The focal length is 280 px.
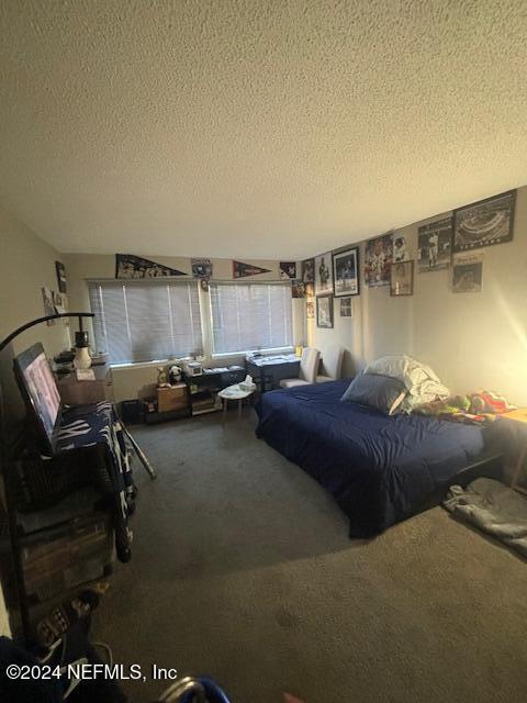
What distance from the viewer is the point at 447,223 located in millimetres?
2621

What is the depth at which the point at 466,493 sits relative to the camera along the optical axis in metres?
2.06

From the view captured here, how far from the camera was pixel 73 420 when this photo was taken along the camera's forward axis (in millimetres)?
1850

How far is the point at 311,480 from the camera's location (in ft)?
7.91

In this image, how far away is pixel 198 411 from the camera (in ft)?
13.3

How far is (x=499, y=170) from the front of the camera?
181cm

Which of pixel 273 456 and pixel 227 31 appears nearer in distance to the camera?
pixel 227 31

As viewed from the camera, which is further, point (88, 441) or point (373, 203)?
point (373, 203)

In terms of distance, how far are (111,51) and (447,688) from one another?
2536 mm

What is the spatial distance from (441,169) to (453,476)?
6.83 ft

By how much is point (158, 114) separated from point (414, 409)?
274 cm

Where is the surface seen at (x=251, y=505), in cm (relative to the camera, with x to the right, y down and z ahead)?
(-9, 118, 214)

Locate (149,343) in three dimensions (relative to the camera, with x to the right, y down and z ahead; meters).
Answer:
(-1.65, -0.12, 4.07)

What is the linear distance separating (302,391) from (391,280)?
1648mm

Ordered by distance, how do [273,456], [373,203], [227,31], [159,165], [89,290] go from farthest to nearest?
1. [89,290]
2. [273,456]
3. [373,203]
4. [159,165]
5. [227,31]

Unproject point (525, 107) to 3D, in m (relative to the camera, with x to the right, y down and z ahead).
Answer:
(1.12, -1.04, 1.20)

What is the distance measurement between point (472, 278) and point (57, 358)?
12.7 feet

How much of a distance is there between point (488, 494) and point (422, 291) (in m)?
1.91

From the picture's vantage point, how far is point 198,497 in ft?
7.45

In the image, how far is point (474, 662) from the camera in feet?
3.77

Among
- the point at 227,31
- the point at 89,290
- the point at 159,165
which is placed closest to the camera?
the point at 227,31

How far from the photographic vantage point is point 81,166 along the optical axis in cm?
152

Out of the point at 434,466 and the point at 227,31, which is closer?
the point at 227,31
